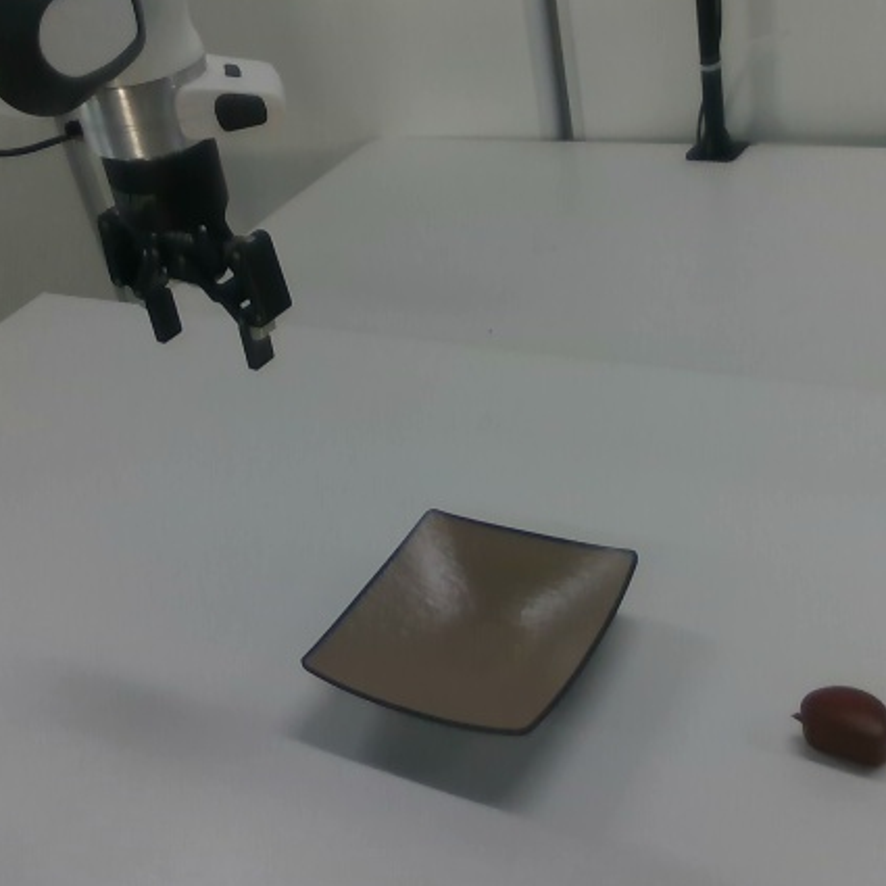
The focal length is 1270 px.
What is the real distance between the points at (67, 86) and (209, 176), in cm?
14.8
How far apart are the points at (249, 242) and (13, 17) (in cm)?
21.8
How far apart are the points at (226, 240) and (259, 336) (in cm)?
7.3
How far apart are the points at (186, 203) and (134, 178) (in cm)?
3.6
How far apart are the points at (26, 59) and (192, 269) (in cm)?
21.3
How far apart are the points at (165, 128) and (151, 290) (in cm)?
16.3
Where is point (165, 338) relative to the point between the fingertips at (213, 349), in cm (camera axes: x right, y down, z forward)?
-3.9, -0.9, 1.7
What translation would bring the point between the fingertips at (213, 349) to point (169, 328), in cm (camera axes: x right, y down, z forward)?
-3.6, -1.6, 1.8
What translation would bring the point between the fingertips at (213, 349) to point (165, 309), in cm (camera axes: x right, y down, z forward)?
-3.7, -3.0, 1.0
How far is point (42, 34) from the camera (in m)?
0.671
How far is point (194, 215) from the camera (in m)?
0.831
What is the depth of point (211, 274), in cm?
86.4
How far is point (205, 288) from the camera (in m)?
0.864
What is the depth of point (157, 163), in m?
0.816
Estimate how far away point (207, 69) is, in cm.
80.2
